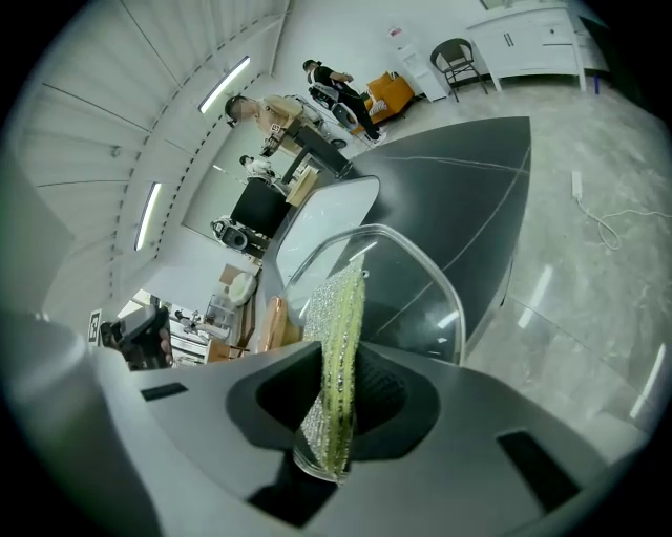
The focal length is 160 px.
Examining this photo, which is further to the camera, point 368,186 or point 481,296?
point 368,186

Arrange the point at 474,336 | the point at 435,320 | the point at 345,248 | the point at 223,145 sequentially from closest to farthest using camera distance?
the point at 474,336, the point at 435,320, the point at 345,248, the point at 223,145

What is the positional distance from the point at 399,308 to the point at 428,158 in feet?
0.67

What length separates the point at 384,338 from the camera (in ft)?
0.43

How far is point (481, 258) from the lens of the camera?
9.6 cm

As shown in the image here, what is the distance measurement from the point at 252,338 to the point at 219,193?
374.3cm

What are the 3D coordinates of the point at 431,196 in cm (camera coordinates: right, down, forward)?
(10.8, -7.6, 15.5)

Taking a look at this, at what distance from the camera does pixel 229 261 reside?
13.610 ft

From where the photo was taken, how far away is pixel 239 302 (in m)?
3.91

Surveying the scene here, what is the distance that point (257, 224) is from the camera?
122.6 cm

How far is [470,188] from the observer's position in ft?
0.39

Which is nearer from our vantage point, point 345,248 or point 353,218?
point 345,248

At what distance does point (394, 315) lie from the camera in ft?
0.44

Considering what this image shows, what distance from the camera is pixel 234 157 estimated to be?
324.9cm

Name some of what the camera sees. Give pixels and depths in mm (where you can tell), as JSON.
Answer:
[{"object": "lid", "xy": [420, 284], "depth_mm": 125}, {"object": "sponge", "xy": [338, 358]}]

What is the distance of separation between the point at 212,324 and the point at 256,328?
8.143 feet

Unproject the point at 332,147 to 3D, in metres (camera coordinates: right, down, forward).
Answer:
(-0.008, -0.302, 0.355)

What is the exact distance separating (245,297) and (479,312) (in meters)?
4.66
